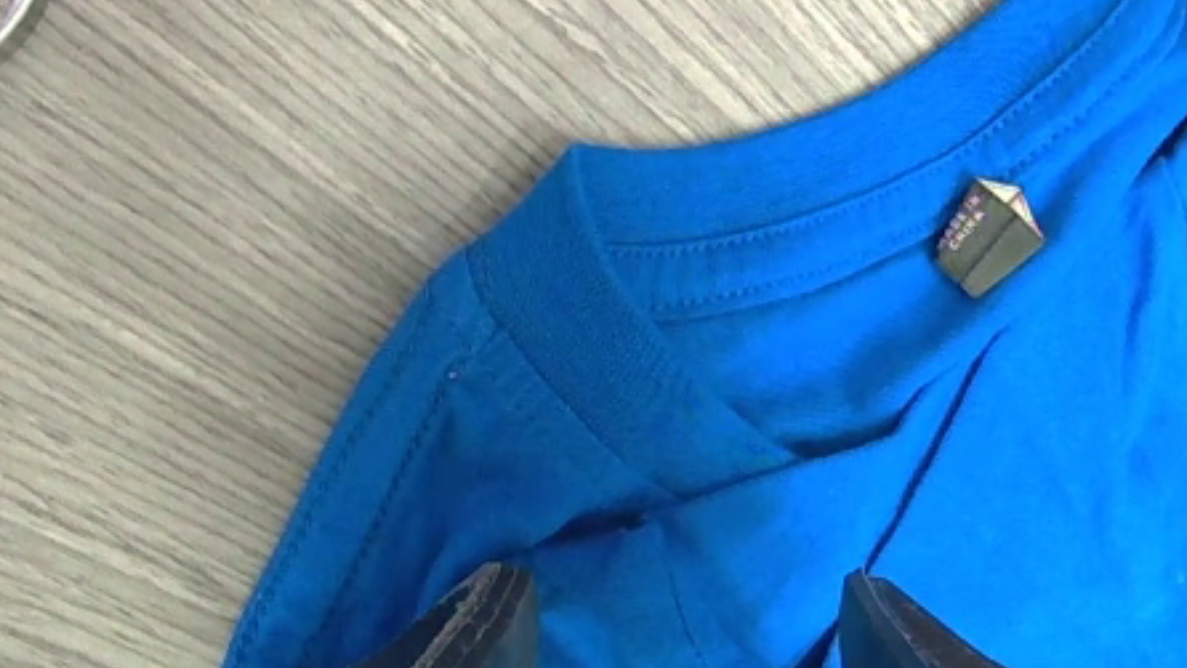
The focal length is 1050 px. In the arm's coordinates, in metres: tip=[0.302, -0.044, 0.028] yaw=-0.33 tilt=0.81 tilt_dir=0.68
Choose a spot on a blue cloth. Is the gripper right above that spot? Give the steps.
Blue cloth: at (701, 389)
Going straight down, the gripper lands at: (658, 586)
Error right in the picture: about 0.006 m
Error up in the picture: about 0.029 m
Picture right, in the arm's axes = (cos(yaw), sin(yaw)) = (cos(-0.33), sin(-0.33)) = (0.946, -0.324)
Picture up, in the arm's axes = (-sin(yaw), cos(yaw)) = (0.324, 0.946)
Move = error right * picture right + error up * picture up = 0.006 * (0.946, -0.324) + 0.029 * (0.324, 0.946) = (0.015, 0.025) m
Target = tip + move = (0.302, -0.044) + (0.015, 0.025) = (0.317, -0.019) m
Distance to move = sqrt(0.015^2 + 0.025^2) = 0.029 m
Lined up (within 0.02 m)? 0.029 >= 0.02, so no
